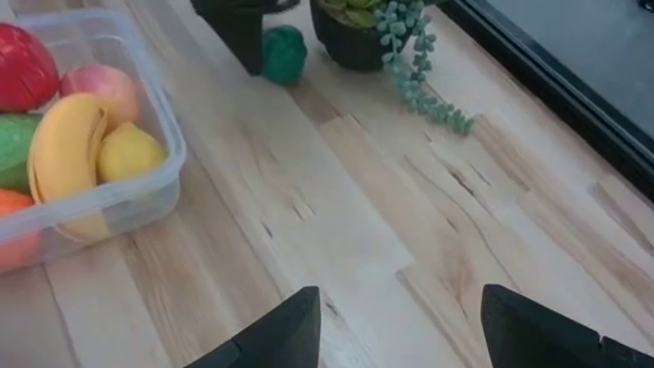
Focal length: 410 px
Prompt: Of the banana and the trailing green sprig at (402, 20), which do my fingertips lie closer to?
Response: the banana

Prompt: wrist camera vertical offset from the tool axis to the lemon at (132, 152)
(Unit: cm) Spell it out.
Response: up: one centimetre

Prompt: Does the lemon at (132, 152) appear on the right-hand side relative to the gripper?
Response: no

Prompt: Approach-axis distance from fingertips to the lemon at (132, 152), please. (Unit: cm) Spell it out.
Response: eighteen centimetres

